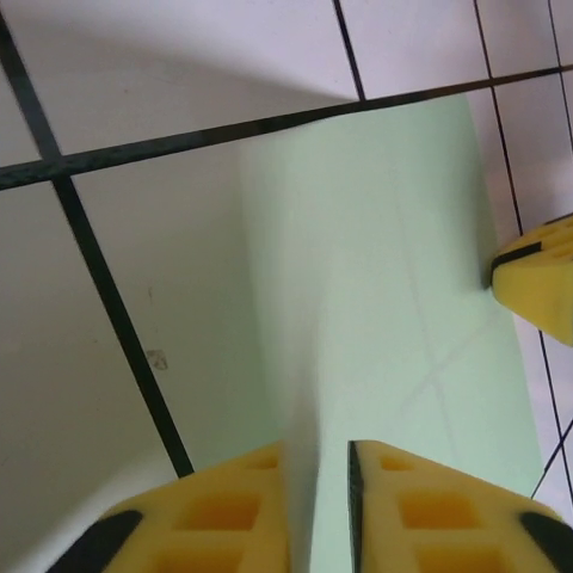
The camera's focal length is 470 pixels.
[request] Range to the green sheet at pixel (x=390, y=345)?
[reply] approx. 16.3 cm
[request] lateral offset of the green sheet from the end effector's fingertips.
[reply] right by 2.1 cm
